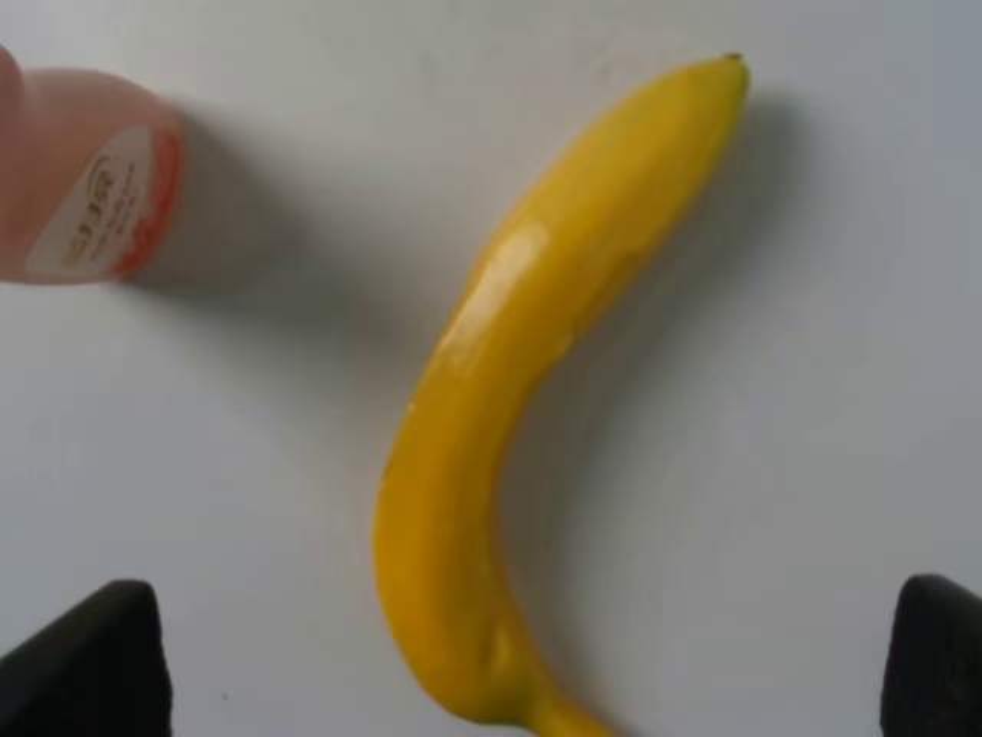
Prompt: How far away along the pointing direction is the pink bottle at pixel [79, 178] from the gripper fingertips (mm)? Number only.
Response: 115

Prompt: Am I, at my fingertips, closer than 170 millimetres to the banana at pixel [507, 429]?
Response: yep

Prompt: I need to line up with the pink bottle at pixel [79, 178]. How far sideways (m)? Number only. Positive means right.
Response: -0.092

